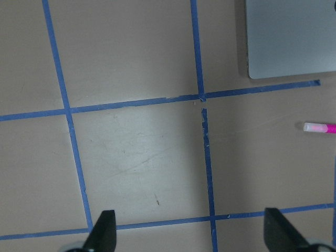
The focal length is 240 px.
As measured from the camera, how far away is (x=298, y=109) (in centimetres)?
43.4

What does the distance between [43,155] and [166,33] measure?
0.312m

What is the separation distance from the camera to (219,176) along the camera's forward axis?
0.461 m

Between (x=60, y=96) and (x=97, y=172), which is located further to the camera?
(x=97, y=172)

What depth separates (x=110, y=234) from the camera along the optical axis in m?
0.132

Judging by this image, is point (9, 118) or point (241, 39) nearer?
point (241, 39)

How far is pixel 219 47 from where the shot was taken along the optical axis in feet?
1.349

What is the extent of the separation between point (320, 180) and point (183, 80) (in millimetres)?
325

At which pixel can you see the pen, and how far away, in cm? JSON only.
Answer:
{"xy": [319, 127], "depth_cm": 43.2}

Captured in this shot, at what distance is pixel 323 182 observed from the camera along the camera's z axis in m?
0.464

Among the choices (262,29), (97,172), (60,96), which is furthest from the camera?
(97,172)

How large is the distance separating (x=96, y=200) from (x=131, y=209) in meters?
0.070

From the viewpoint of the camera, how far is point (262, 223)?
0.482 meters

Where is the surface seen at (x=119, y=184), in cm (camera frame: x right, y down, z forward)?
(-9.5, 11.0, 46.5)

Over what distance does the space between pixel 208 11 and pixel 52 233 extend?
50.9cm

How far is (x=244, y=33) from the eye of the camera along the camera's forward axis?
0.406 metres

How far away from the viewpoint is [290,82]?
0.424 meters

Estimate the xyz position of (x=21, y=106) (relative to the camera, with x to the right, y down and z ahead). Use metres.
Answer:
(-0.262, -0.037, 0.431)
